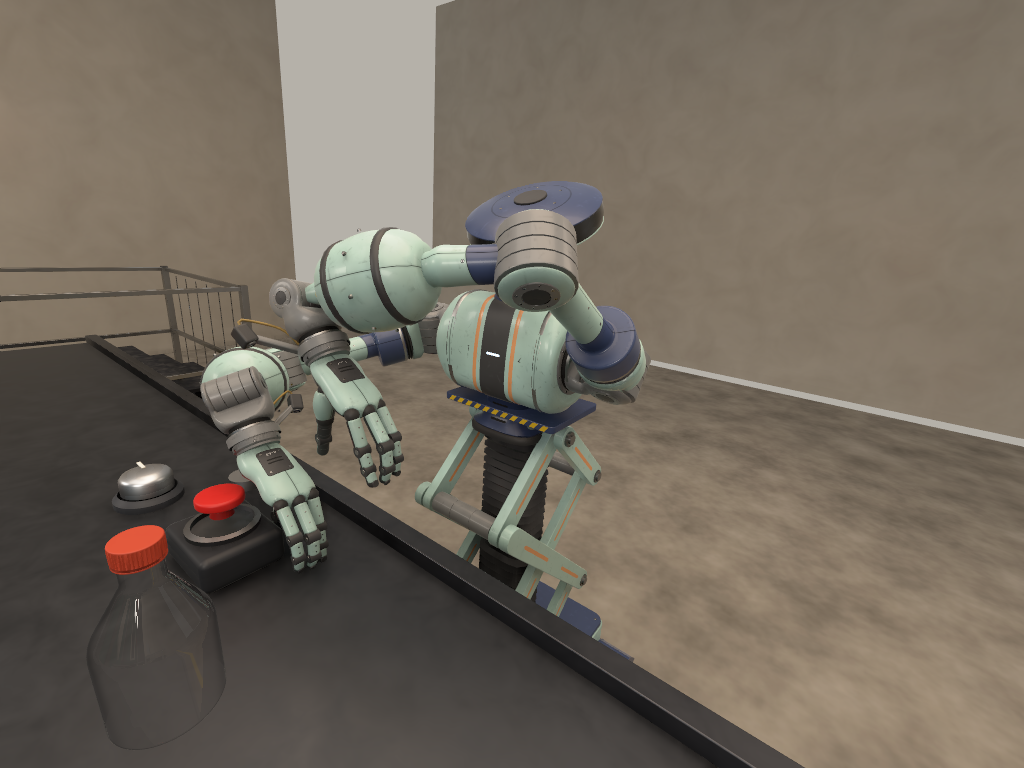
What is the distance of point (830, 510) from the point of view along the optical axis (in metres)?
2.467

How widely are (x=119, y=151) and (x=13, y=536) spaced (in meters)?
4.639

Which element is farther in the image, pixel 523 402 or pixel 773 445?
pixel 773 445

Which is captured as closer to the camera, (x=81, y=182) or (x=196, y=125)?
(x=81, y=182)

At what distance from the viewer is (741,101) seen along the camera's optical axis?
14.591 ft

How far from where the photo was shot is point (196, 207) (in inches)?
170.11

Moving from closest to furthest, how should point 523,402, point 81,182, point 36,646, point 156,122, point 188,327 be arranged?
point 36,646 → point 523,402 → point 81,182 → point 156,122 → point 188,327

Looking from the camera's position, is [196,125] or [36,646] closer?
[36,646]

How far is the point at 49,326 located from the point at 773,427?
5911 millimetres

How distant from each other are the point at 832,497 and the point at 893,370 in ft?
7.893

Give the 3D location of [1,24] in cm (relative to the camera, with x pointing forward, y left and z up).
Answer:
(317.1, 355.8, 250.6)

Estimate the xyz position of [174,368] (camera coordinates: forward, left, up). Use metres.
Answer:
(2.777, 2.060, 0.095)

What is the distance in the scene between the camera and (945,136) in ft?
12.043

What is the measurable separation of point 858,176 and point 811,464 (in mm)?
2812

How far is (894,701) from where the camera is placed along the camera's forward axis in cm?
141.0

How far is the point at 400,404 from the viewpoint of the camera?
353.6 centimetres

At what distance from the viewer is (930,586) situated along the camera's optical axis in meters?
1.933

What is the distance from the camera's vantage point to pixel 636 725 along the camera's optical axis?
0.433 meters

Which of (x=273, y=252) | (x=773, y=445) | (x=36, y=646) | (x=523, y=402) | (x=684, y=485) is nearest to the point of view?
(x=36, y=646)

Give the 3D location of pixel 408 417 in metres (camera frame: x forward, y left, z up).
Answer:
(3.300, 0.751, -0.243)

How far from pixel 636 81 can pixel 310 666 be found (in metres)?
5.991

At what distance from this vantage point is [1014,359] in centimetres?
369.2

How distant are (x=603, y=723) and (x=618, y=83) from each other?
19.874 ft
